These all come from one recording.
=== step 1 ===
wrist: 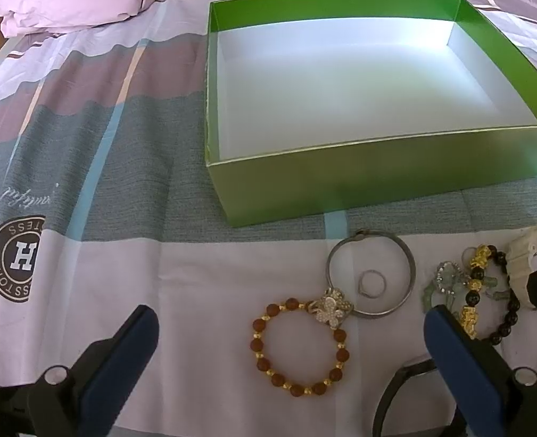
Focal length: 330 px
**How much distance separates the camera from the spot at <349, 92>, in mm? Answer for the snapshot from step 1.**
about 284 mm

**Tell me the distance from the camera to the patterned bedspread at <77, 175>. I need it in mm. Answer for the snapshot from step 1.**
about 261 mm

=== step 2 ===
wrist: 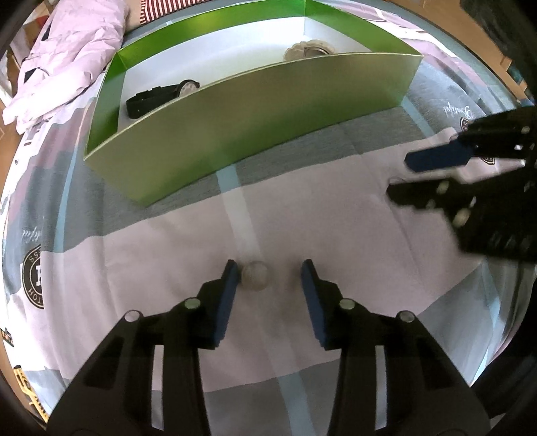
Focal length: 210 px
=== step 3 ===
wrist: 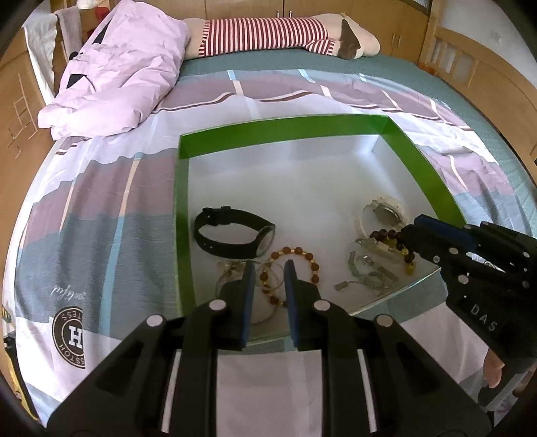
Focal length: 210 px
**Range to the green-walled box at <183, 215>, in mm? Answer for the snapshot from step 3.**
about 171 mm

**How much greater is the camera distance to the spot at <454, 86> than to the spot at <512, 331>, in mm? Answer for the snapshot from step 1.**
about 111 mm

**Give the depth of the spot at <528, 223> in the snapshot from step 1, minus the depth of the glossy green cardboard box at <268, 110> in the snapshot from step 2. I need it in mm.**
87 mm

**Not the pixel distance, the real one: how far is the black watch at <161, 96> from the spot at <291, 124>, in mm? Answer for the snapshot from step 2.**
about 119 mm

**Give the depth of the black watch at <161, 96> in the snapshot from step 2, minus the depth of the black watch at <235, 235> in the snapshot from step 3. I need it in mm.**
-65 mm

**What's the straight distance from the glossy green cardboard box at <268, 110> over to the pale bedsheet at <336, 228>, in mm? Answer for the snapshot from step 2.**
about 88 mm

